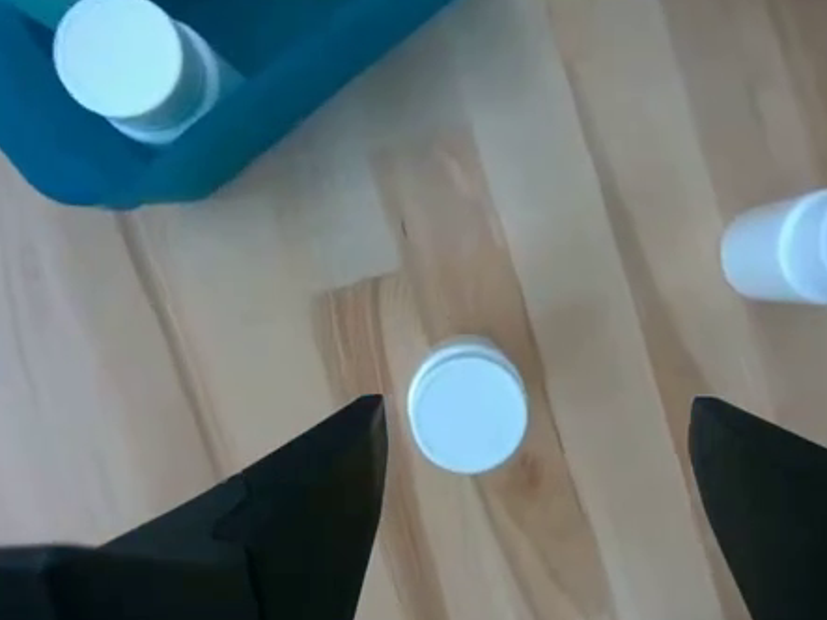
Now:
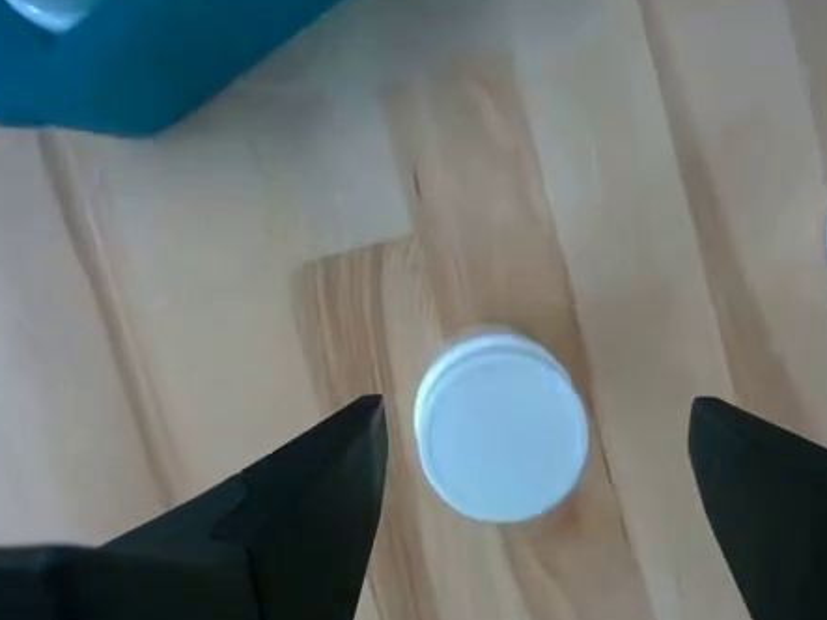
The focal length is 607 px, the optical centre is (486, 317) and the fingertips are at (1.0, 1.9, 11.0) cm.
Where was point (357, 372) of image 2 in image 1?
[363, 377]
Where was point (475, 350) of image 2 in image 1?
[448, 356]
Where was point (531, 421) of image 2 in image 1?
[487, 403]
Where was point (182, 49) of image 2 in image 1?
[228, 144]
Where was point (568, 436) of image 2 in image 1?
[513, 412]
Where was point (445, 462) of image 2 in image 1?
[430, 433]
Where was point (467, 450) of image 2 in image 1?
[445, 425]
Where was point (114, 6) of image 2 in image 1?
[198, 125]
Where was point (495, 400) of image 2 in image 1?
[463, 391]
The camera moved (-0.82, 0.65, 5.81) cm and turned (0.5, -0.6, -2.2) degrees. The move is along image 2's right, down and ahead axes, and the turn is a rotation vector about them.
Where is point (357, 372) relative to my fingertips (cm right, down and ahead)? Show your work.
Same point in image 1: (363, 377)
Lens distortion: small
With the camera's turn undone = (363, 377) rotated by (-0.5, 0.6, 2.2) degrees = (367, 378)
Shift in x = 367 - 357 = 10 px
Pixels from centre = 367 - 486 = -119 px
Depth = (focal length × move right - pixels from centre × move ahead) / shift = (607 × (-0.82) - (-119) × 5.81) / 10 = (-497.74 - (-691.39)) / 10 = 193.65 / 10 = 19.4 cm
Right of the camera = (x - centre x) × depth / focal length = (357 - 486) × 19.4 / 607 = -4.1 cm
Down from the camera = (y - centre y) × depth / focal length = (372 - 317) × 19.4 / 607 = 1.8 cm
Offset = (right, down, depth) - fingertips = (-4.1, 1.8, 19.4) - (1.0, 1.9, 11.0) = (-5.1, -0.1, 8.4) cm
Between the fingers? no
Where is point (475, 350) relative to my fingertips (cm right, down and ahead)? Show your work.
Same point in image 1: (448, 356)
Lens distortion: small
With the camera's turn undone = (448, 356) rotated by (-0.5, 0.6, 2.2) degrees = (453, 360)
Shift in x = 453 - 475 = -22 px
Pixels from centre = 453 - 486 = -33 px
Depth = (focal length × move right - pixels from centre × move ahead) / shift = (607 × (-0.82) - (-33) × 5.81) / (-22) = (-497.74 - (-191.73)) / (-22) = -306.01 / (-22) = 13.9 cm
Right of the camera = (x - centre x) × depth / focal length = (475 - 486) × 13.9 / 607 = -0.3 cm
Down from the camera = (y - centre y) × depth / focal length = (350 - 317) × 13.9 / 607 = 0.8 cm
Offset = (right, down, depth) - fingertips = (-0.3, 0.8, 13.9) - (1.0, 1.9, 11.0) = (-1.3, -1.1, 2.9) cm
Between the fingers? no
